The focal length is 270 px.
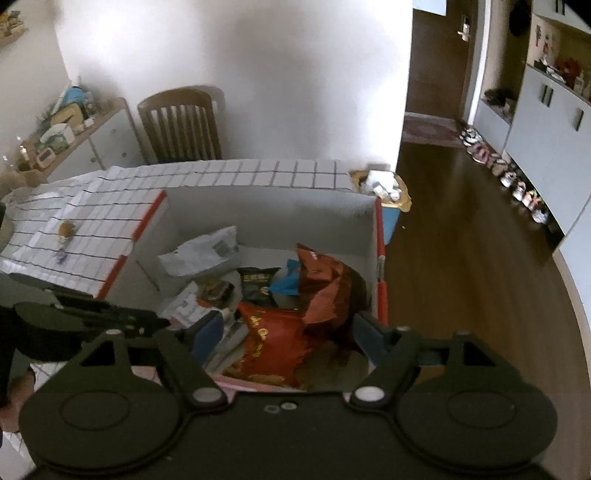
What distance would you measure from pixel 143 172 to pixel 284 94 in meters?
0.715

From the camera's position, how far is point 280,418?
0.164 ft

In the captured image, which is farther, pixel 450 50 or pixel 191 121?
pixel 450 50

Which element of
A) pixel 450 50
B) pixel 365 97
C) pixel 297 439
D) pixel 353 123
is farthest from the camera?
pixel 450 50

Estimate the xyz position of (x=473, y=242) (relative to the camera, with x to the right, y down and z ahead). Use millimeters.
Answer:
(1044, -59, 1326)

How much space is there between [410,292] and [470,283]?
35.5 cm

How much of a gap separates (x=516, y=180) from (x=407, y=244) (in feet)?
4.114

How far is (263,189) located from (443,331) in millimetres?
1071

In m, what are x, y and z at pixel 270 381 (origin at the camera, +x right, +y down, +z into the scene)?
(-0.018, 0.114, 0.225)

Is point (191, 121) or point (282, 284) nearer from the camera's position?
point (282, 284)

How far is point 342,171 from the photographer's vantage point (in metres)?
0.506

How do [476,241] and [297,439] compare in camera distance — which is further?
[476,241]

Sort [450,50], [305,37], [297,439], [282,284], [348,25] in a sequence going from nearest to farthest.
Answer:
[297,439] < [282,284] < [348,25] < [305,37] < [450,50]

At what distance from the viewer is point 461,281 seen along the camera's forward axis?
117.8cm

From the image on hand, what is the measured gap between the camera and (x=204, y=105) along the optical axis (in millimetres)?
949

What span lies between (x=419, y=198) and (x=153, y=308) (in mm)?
1654

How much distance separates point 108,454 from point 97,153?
1291 millimetres

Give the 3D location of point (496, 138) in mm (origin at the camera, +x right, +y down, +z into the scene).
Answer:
(1807, -1011, 1763)

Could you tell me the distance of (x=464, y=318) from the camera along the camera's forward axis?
1048 mm

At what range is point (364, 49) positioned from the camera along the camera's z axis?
0.812 meters

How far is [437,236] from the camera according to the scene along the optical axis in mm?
1377

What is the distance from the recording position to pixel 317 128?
1.122 metres

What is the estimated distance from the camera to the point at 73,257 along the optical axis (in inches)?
16.66
